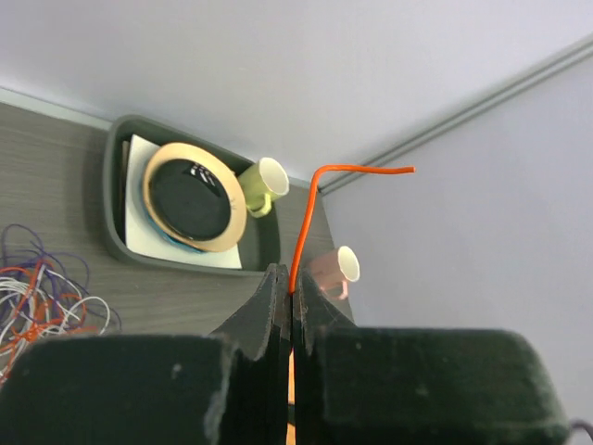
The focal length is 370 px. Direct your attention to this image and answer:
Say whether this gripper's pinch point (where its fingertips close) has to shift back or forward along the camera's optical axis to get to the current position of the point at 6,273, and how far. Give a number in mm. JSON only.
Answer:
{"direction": "forward", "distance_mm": 280}

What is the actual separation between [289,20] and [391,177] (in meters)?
0.555

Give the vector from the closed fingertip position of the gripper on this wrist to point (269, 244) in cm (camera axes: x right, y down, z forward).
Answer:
(-5.5, 2.3, 60.8)

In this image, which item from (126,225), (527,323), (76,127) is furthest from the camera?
(527,323)

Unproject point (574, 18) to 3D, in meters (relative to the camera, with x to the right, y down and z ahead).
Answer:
(0.516, -0.385, 0.673)

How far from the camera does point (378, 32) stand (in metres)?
0.593

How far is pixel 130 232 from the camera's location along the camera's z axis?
20.96 inches

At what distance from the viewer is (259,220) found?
0.786 meters

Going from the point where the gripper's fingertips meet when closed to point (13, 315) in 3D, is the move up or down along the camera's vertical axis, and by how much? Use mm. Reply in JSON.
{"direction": "down", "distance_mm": 88}

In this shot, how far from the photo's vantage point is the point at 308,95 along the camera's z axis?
2.284ft

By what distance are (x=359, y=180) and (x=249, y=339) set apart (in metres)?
1.004

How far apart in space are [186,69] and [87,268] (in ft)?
1.090

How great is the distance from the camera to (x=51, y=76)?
0.517m

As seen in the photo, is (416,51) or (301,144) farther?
(301,144)

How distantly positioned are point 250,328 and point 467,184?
891mm

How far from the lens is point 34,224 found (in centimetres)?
47.1

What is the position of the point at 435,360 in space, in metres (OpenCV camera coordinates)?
(0.012, 0.012, 0.033)

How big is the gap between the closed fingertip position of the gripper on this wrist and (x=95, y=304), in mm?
446

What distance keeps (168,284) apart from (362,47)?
51.1 cm

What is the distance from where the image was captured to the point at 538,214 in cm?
76.0

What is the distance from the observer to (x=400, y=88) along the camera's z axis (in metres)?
0.744

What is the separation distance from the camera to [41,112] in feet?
1.755

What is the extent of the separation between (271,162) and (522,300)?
597mm

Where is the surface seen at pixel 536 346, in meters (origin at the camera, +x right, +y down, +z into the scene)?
(0.487, 0.249, 0.734)

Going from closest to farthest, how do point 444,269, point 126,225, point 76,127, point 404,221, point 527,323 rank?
point 126,225, point 76,127, point 527,323, point 444,269, point 404,221

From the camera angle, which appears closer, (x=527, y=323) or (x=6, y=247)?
(x=6, y=247)

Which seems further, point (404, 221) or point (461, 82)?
point (404, 221)
